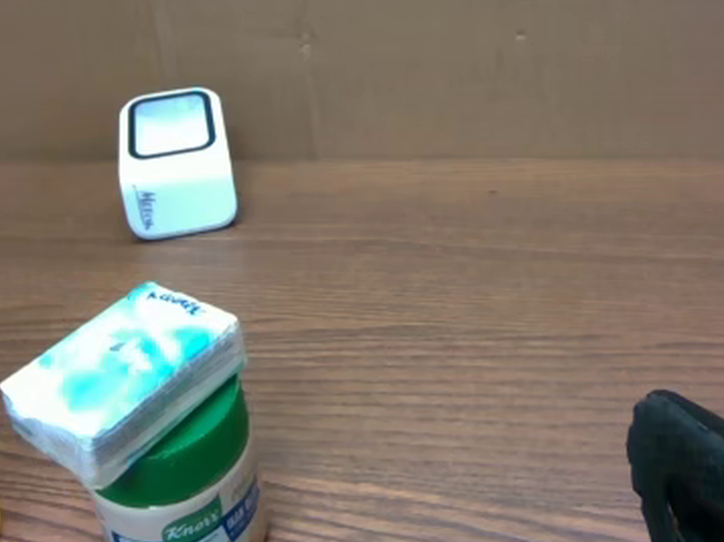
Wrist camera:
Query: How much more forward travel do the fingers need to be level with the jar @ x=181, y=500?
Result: 9.3 cm
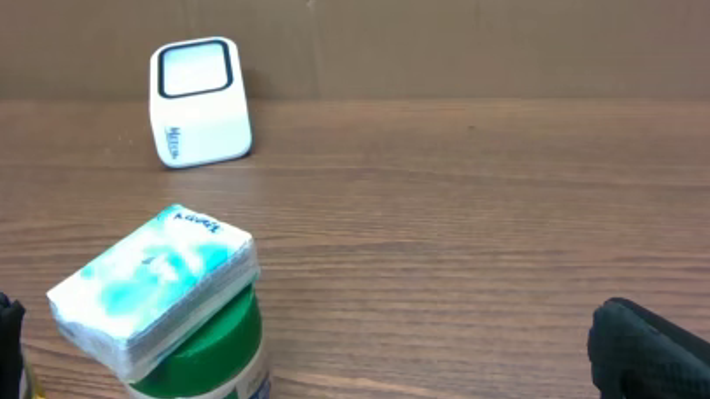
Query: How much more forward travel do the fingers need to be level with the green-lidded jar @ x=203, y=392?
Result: 9.3 cm
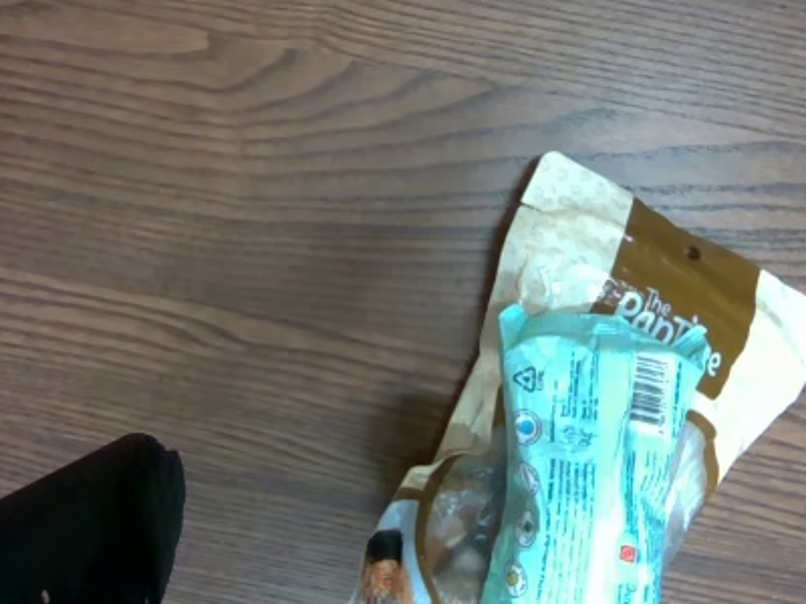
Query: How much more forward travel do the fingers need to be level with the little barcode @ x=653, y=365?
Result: 12.9 cm
